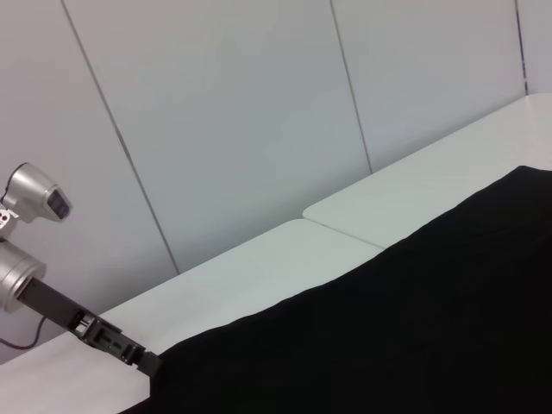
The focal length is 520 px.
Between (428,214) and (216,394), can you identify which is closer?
(216,394)

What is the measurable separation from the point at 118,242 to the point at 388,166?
0.474 meters

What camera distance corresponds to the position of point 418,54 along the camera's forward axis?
93.0 centimetres

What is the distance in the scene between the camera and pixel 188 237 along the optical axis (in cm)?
83.4

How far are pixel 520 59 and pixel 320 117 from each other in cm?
45.2

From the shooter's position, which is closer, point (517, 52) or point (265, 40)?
point (265, 40)

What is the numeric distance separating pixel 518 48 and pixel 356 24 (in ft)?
1.222

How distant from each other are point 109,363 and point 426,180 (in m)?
0.526

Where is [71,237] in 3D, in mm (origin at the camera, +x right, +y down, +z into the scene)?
(-302, 40, 759)

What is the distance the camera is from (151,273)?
824 mm

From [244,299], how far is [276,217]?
0.264 metres

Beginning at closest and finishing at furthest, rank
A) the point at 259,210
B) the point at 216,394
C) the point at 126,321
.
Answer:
1. the point at 216,394
2. the point at 126,321
3. the point at 259,210

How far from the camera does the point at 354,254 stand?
2.192 ft

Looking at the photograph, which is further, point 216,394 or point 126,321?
point 126,321

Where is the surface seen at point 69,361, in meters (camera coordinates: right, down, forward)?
(-0.254, 0.183, 0.635)

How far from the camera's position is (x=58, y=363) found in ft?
2.094

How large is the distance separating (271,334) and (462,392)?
0.689ft

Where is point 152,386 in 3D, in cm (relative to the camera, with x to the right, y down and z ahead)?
(-12.9, 17.7, 52.7)

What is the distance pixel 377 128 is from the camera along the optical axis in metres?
0.935

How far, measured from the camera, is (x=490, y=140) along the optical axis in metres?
0.898

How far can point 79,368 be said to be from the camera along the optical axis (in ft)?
2.008

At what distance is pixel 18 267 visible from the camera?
47.0 centimetres

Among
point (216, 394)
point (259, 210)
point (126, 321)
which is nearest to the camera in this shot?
point (216, 394)
